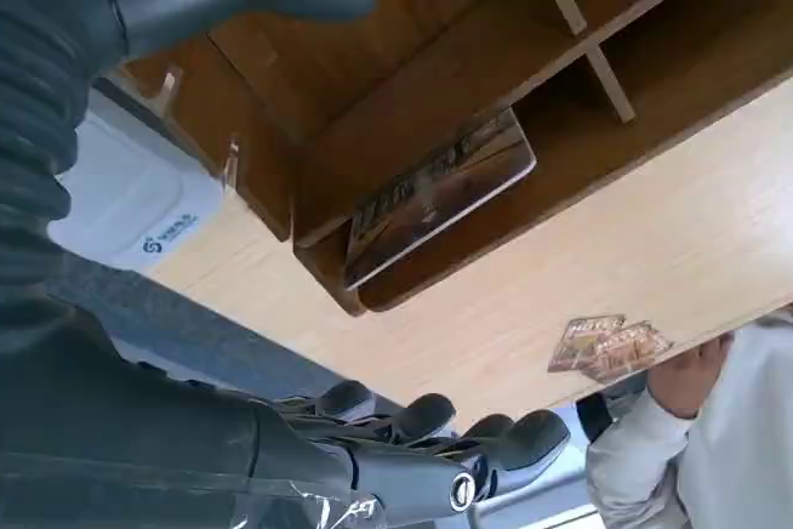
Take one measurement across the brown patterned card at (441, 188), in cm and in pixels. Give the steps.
Real size ≈ 5.6 cm
Edge pixels: (346, 251), (525, 134)
Size in the image = √((525 − 346)² + (251 − 134)²) = 214 px
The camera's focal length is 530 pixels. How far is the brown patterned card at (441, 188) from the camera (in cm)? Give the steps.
Distance = focal length × real size / size in the image = 530 × 5.6 / 214 = 13.9 cm
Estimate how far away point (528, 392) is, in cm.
55.5
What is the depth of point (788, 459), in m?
0.736
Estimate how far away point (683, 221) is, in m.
0.378
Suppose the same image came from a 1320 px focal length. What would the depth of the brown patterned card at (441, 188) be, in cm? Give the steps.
Distance = focal length × real size / size in the image = 1320 × 5.6 / 214 = 34.5 cm
